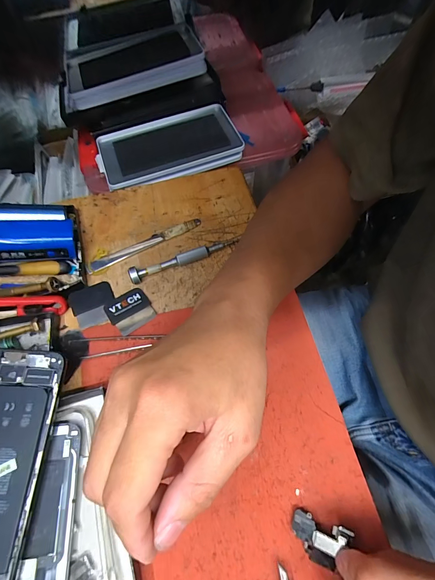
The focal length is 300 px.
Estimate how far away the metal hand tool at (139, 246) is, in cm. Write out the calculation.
Edge pixels: (88, 270), (200, 220)
Actual size parallel to the image plane ≈ 13.1 cm
Size in the image = √((200 - 88)² + (270 - 220)²) = 123 px
Depth = focal length × actual size / size in the image = 300 × 13.1 / 123 = 32.0 cm
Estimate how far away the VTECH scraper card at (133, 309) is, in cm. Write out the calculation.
Edge pixels: (111, 323), (149, 299)
Actual size parallel to the image plane ≈ 4.3 cm
Size in the image = √((149 - 111)² + (323 - 299)²) = 45 px
Depth = focal length × actual size / size in the image = 300 × 4.3 / 45 = 28.7 cm
